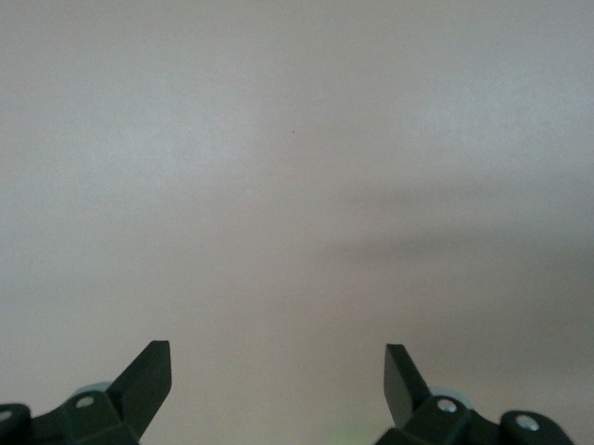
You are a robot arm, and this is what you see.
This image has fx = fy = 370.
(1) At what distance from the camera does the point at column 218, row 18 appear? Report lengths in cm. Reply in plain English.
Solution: From the lens, the point at column 218, row 18 is about 55 cm away.
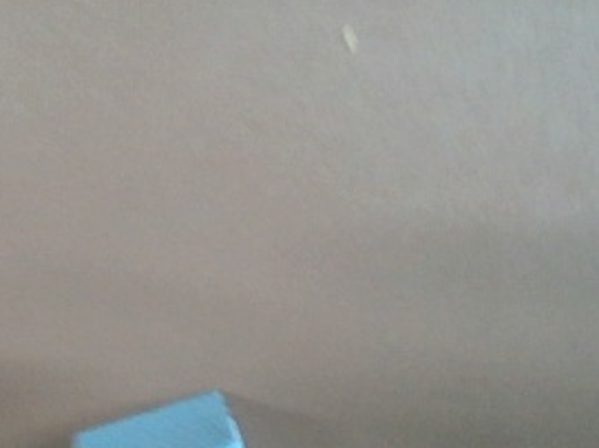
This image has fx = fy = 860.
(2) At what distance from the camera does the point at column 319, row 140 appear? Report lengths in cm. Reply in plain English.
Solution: From the lens, the point at column 319, row 140 is about 32 cm away.
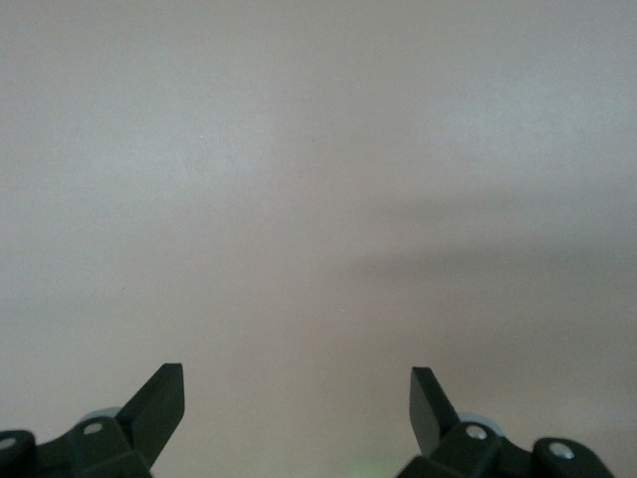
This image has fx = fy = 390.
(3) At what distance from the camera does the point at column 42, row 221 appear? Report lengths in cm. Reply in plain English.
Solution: From the lens, the point at column 42, row 221 is about 59 cm away.
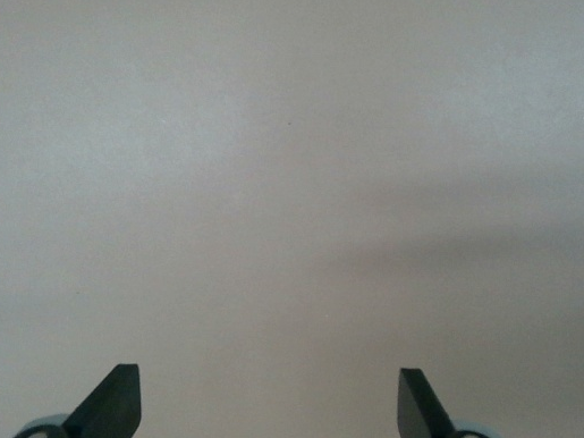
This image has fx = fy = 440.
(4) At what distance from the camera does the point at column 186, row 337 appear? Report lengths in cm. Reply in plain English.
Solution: From the lens, the point at column 186, row 337 is about 62 cm away.
